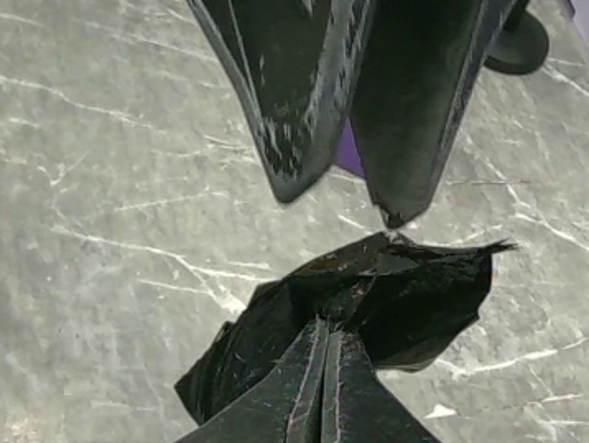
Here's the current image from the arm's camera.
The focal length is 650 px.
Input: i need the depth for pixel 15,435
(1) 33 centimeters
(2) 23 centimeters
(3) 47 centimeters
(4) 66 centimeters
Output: 3
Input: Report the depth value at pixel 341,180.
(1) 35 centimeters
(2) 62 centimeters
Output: 2
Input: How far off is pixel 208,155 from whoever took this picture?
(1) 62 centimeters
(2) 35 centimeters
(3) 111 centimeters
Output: 1
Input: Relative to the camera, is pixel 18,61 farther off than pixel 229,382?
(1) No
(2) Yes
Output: 2
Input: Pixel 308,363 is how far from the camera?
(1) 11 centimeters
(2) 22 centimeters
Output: 1
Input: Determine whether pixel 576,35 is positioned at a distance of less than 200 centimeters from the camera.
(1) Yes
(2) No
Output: 1
